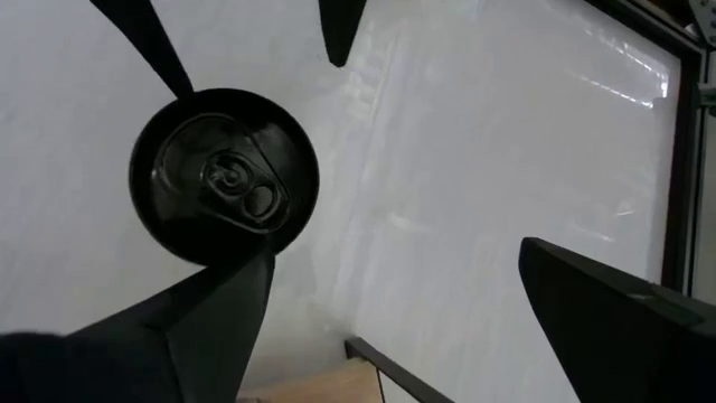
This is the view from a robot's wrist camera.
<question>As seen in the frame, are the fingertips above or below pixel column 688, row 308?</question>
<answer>Above</answer>
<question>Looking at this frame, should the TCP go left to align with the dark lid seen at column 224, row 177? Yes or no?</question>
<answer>Yes</answer>
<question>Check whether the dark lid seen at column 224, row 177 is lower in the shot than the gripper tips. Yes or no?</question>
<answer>No</answer>
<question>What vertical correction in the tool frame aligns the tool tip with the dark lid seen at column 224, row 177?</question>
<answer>2.5 cm up</answer>
